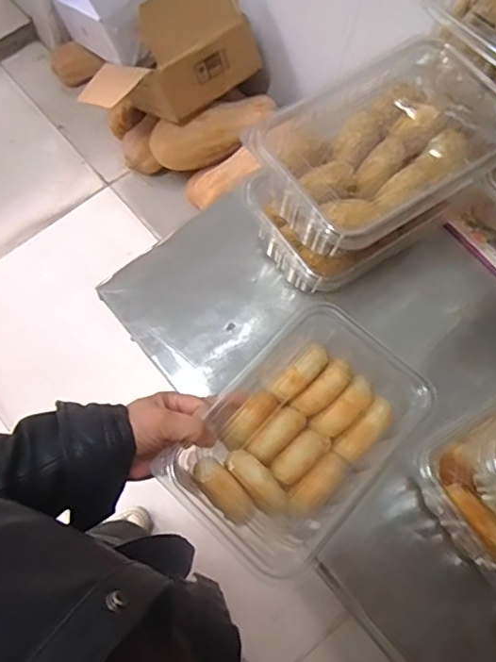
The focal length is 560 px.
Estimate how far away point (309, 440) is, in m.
0.456
